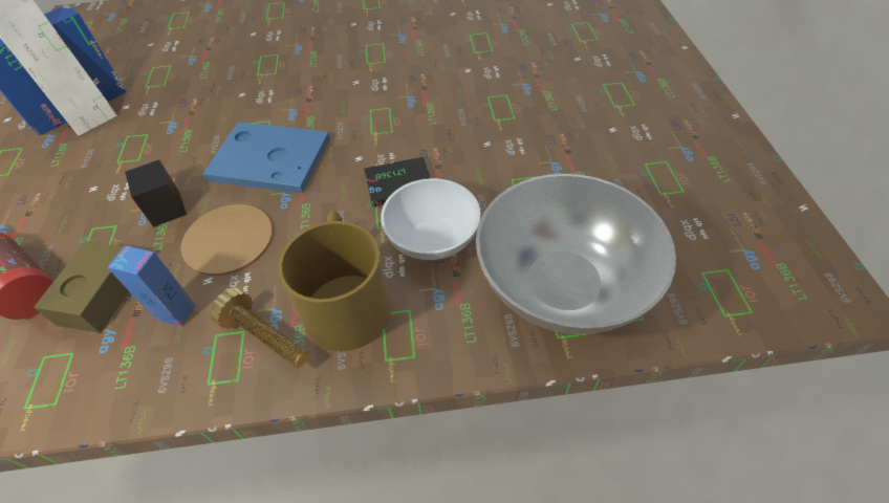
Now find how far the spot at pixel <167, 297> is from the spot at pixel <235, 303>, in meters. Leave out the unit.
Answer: 0.059
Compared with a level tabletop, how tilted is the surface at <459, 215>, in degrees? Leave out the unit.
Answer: 43
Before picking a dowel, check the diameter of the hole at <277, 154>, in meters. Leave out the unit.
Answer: 0.024
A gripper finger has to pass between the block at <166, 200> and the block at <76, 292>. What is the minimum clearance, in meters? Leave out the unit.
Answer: 0.052
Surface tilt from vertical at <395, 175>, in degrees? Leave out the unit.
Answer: 90
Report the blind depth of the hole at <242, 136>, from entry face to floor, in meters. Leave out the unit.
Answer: 0.006
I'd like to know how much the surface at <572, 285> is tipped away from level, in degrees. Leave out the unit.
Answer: 0
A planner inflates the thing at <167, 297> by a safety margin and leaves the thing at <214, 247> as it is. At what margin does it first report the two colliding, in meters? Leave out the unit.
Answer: 0.036
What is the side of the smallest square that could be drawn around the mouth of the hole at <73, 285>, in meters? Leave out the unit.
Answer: 0.024
